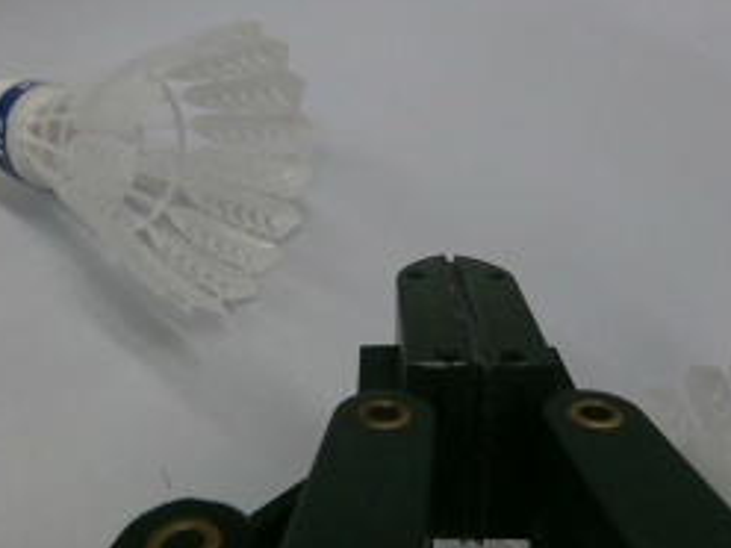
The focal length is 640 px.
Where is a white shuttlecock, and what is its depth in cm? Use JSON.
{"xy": [198, 151], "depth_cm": 17.2}
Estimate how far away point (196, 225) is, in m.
0.169
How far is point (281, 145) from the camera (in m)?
0.179
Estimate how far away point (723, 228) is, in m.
0.198
